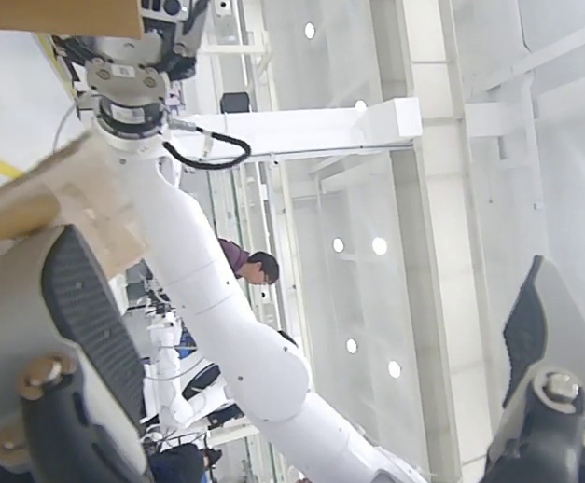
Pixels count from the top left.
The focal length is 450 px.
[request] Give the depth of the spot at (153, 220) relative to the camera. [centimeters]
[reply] 49.2 cm
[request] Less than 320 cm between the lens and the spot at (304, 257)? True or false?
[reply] false
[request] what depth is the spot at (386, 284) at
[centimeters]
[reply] 578.7 cm
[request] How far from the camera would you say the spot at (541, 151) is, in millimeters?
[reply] 4142 mm
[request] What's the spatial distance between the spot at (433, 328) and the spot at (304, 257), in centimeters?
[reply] 233.4 cm
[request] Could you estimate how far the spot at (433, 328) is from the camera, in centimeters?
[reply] 531.6 cm
